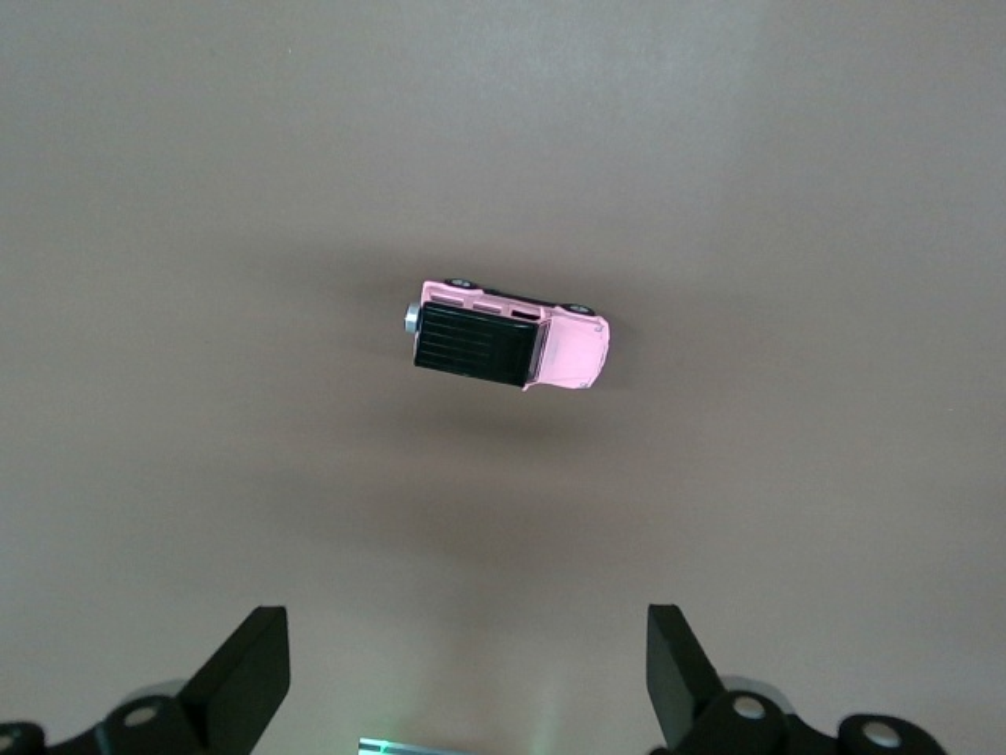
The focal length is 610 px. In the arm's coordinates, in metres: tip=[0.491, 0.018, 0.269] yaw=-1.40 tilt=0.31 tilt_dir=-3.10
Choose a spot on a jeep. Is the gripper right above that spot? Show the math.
Jeep: at (506, 337)
Spot straight below the gripper: (505, 342)
Offset right in the image ≈ 0.002 m
Offset up in the image ≈ 0.004 m
Image right, in the arm's axes = (cos(yaw), sin(yaw)) = (cos(-1.40), sin(-1.40)) = (0.170, -0.985)
Image up, in the arm's axes = (-sin(yaw), cos(yaw)) = (0.985, 0.170)
Move = offset right × image right + offset up × image up = 0.002 × (0.170, -0.985) + 0.004 × (0.985, 0.170) = (0.004, -0.001) m
New position = tip + move = (0.491, 0.018) + (0.004, -0.001) = (0.495, 0.017) m
Distance to move = √(0.004² + (-0.001)²) = 0.004 m
Lined up (within 0.02 m)? 0.004 < 0.02, so yes
